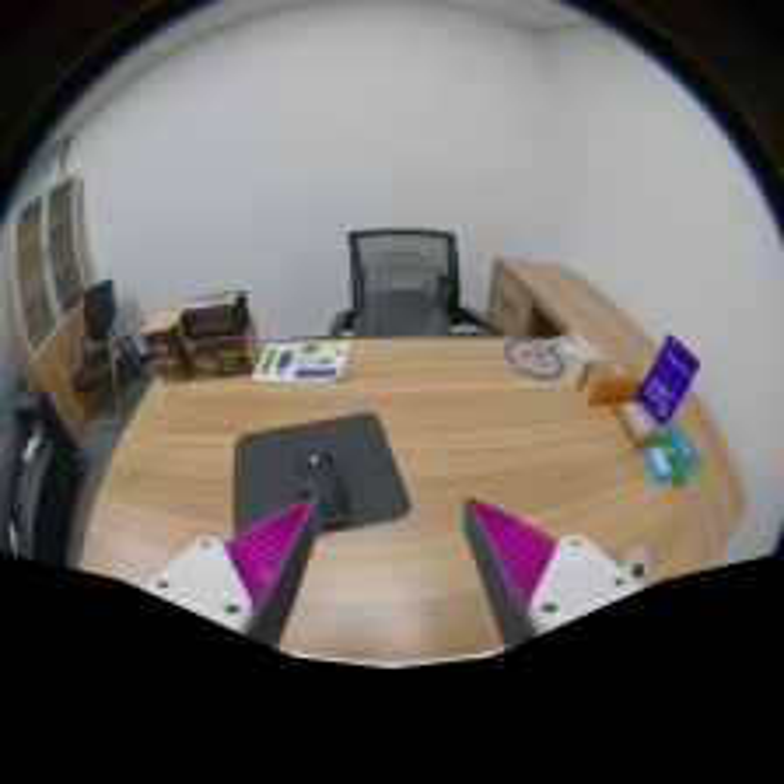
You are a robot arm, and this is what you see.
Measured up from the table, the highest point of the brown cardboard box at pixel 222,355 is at 95 millimeters.
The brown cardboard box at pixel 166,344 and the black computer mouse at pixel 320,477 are 457 millimeters apart.
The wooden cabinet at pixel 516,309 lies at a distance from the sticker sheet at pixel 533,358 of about 596 millimeters.
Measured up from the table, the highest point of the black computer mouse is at 42 millimeters.
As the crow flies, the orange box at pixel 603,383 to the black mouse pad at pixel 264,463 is 661 millimeters.
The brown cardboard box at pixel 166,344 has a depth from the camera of 515 millimeters.
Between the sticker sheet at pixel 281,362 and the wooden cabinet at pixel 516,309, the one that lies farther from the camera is the wooden cabinet.
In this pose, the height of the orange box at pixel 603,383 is 80 millimeters.
